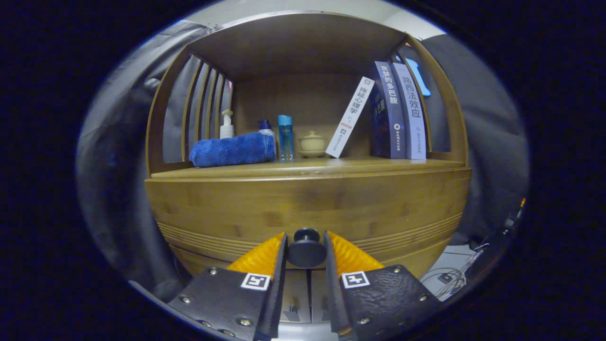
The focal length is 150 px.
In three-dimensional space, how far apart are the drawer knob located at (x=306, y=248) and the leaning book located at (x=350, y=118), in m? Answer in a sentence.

In the real scene, the drawer knob located at (x=306, y=248) and the leaning book located at (x=350, y=118) are separated by 0.32 meters, point to point.

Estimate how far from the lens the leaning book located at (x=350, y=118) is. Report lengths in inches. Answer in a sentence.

The estimated depth of the leaning book located at (x=350, y=118) from the camera is 13 inches.

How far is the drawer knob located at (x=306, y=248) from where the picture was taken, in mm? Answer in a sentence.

Looking through the camera, the drawer knob located at (x=306, y=248) is about 116 millimeters away.

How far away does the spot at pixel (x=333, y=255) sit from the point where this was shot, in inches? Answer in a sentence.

From the lens, the spot at pixel (x=333, y=255) is about 4 inches away.

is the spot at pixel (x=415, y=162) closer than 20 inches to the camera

yes

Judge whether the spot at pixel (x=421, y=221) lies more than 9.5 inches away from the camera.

no

